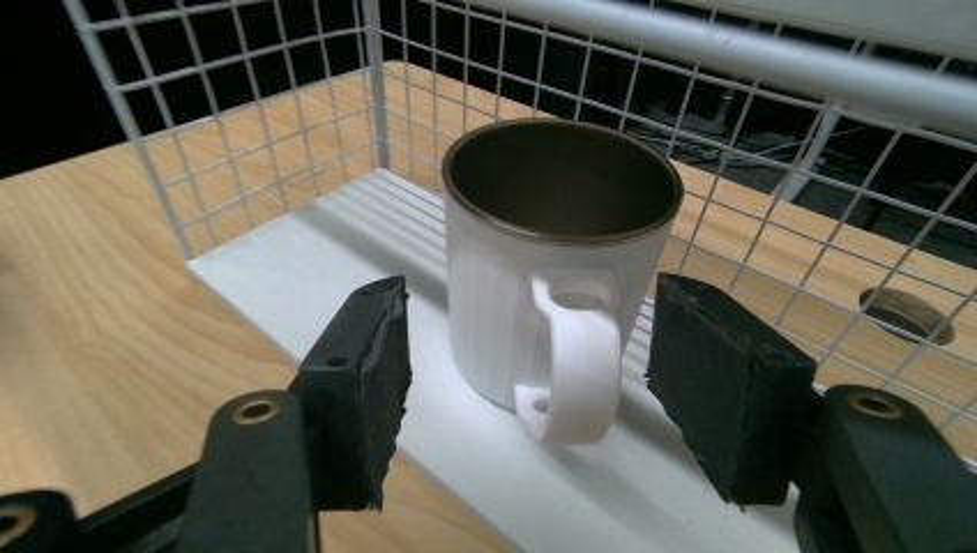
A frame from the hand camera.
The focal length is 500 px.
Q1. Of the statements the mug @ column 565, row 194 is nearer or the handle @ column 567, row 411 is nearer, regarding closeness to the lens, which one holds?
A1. The handle is nearer.

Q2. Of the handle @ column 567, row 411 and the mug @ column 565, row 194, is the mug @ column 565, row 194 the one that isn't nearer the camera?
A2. Yes.

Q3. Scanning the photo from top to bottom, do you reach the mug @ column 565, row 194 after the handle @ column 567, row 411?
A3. No.

